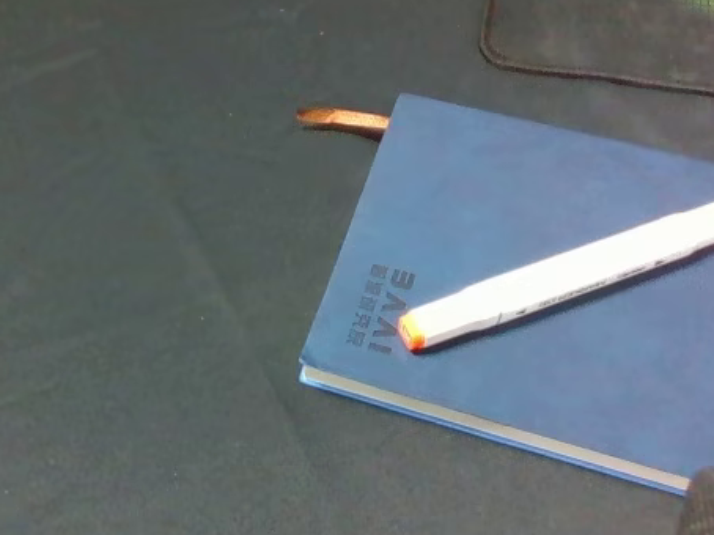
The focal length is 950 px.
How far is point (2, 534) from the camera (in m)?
0.361
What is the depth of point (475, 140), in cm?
43.4
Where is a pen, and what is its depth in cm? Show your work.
Pixel: (549, 282)
Edge pixels: (562, 254), (576, 296)
Span in pixels = √((576 - 562)² + (296 - 254)²) = 44 px
Actual span ≈ 1.8 cm
Depth = focal length × actual span / span in pixels = 950 × 1.8 / 44 = 38.9 cm
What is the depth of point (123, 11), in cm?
52.0
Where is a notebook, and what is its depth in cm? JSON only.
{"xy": [609, 384], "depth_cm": 37.3}
